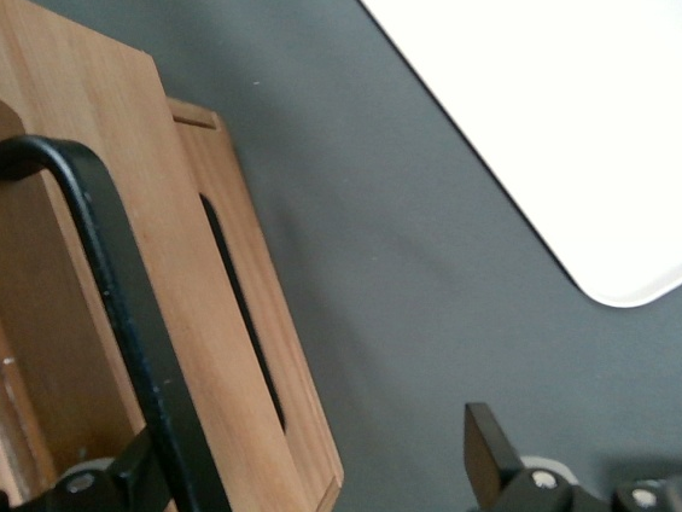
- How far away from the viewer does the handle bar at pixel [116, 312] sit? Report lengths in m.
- 0.120 metres.
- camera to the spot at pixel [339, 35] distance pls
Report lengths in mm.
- 368 millimetres.
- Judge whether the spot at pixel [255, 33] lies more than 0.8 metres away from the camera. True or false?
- False.
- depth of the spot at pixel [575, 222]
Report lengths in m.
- 0.338 metres.
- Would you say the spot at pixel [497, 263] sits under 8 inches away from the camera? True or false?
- False.
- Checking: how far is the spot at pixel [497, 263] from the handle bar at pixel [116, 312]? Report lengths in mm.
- 301 millimetres.
